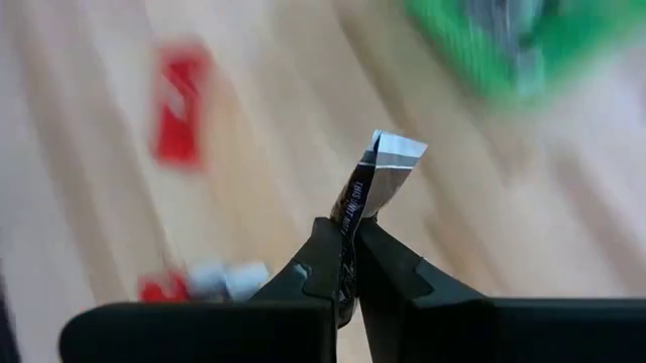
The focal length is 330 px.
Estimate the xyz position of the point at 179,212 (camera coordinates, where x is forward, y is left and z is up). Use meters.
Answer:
(0.233, 0.101, -0.023)

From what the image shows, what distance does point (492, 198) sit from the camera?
199 mm

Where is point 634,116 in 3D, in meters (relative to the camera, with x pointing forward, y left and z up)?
(0.191, -0.184, 0.037)

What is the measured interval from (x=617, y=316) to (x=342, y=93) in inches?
7.96

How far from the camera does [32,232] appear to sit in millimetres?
251

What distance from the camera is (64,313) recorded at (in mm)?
238

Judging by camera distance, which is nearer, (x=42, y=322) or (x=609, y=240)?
(x=609, y=240)

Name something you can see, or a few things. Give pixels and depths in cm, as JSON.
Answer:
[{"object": "wrapper", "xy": [352, 218], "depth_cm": 8.8}, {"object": "dark black-and-silver candy", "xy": [379, 172], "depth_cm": 8.4}]

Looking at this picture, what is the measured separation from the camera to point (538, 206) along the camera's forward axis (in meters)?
0.195

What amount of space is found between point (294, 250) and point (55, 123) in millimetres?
220

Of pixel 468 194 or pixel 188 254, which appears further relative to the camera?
pixel 188 254

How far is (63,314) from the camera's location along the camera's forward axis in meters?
0.238

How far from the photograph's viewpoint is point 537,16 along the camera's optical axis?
0.187m

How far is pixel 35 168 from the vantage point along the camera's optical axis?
0.845ft

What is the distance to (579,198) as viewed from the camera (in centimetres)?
19.1

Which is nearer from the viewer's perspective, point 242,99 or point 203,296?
point 203,296

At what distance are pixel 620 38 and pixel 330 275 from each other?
24.5 cm

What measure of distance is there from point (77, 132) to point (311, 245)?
261 millimetres
